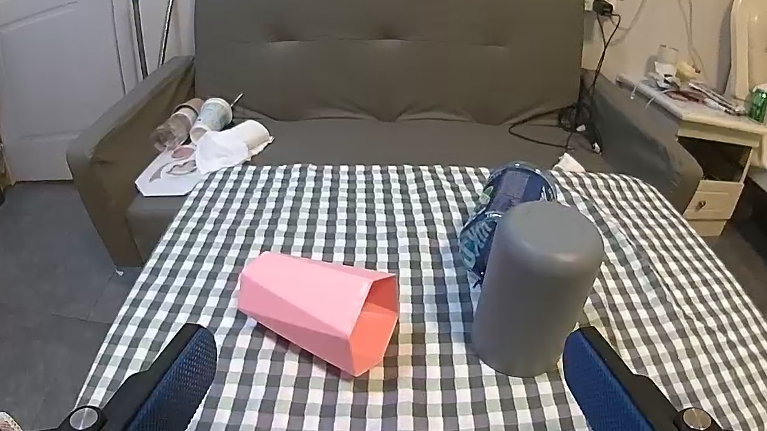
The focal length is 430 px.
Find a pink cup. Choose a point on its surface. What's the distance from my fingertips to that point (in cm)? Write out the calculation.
Where the fingertips would meet: at (388, 319), depth ≈ 13.1 cm
Pink cup: at (320, 312), depth ≈ 23.6 cm
Ahead = object depth - fingertip depth = 23.6 - 13.1 = 10.5 cm
Right of the fingertips ≈ -3.9 cm
Down from the fingertips ≈ 2.5 cm
Distance = sqrt(ahead^2 + right^2 + down^2) = sqrt(10.5^2 + (-3.9)^2 + 2.5^2) = 11.5 cm
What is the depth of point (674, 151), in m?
0.801
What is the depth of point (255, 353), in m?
0.266
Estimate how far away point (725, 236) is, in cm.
125.5
